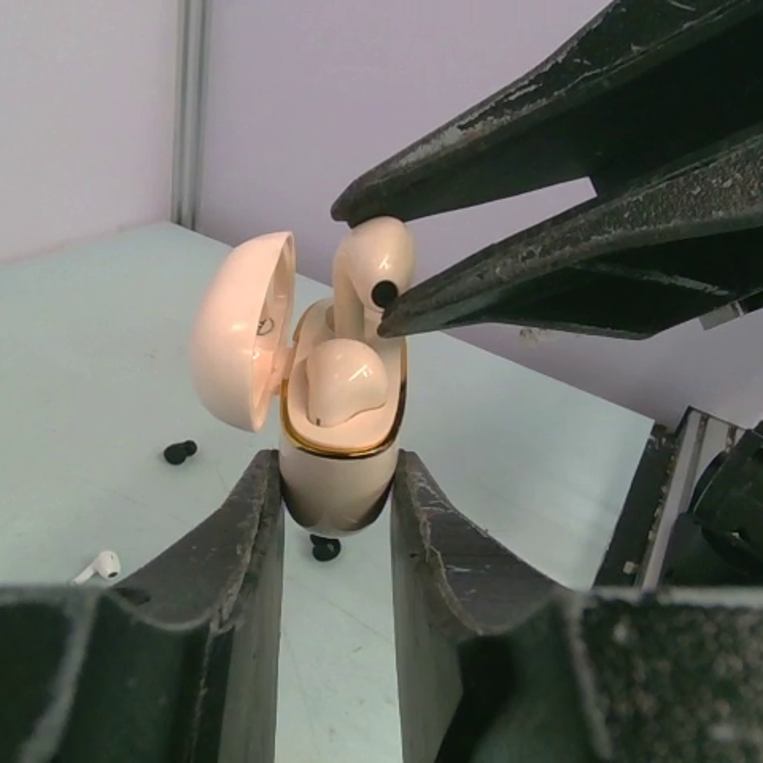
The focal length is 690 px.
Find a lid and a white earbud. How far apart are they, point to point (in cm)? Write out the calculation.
Lid: pixel (245, 302), depth ≈ 11.7 cm
White earbud: pixel (377, 250), depth ≈ 12.1 cm
Difference in the image plane ≈ 2.5 cm
Depth difference = 12.1 − 11.7 = 0.4 cm
Distance = √(difference in the image plane² + depth difference²) = √(2.5² + 0.4²) = 2.5 cm
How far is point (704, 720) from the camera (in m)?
0.031
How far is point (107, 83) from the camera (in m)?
0.811
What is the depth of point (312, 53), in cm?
81.9
